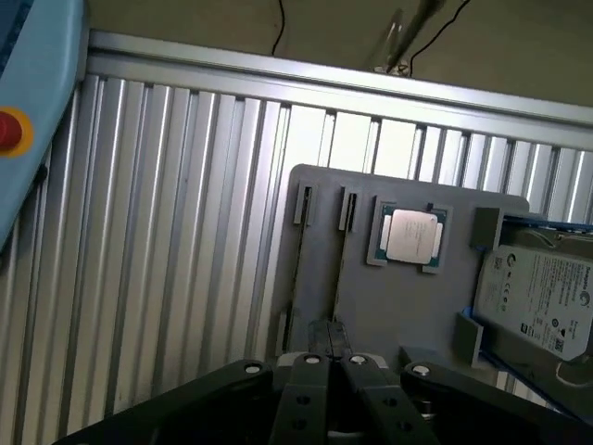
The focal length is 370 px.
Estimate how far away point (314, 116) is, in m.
0.314
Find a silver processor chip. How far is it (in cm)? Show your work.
Position in the image: (412, 231)
Edges: (408, 261), (416, 212)
Span in the image = √((416 − 408)² + (261 − 212)²) = 50 px
Real span ≈ 4.1 cm
Depth = focal length × real span / span in the image = 370 × 4.1 / 50 = 30.3 cm
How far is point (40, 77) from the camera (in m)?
0.270
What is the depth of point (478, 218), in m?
0.303
